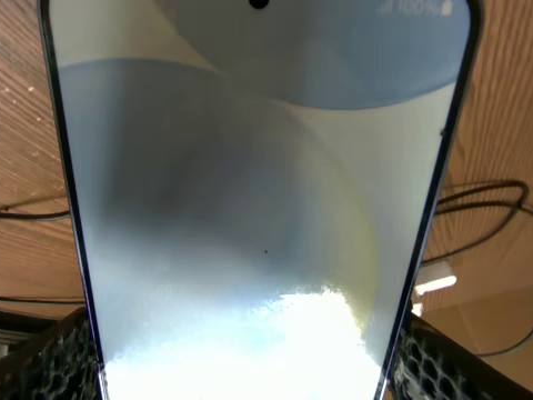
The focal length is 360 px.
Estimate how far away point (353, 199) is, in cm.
7.1
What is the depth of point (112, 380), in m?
0.09
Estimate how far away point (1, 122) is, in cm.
17.8
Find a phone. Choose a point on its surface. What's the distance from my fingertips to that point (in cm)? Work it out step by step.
Where the fingertips would meet: at (247, 328), depth ≈ 9.5 cm
Phone: at (258, 112), depth ≈ 6.3 cm
Forward = object depth - fingertip depth = 6.3 - 9.5 = -3.2 cm
Right of the fingertips ≈ 0.2 cm
Down from the fingertips ≈ -4.9 cm
Distance = √(forward² + right² + down²) = √((-3.2)² + 0.2² + (-4.9)²) = 5.9 cm
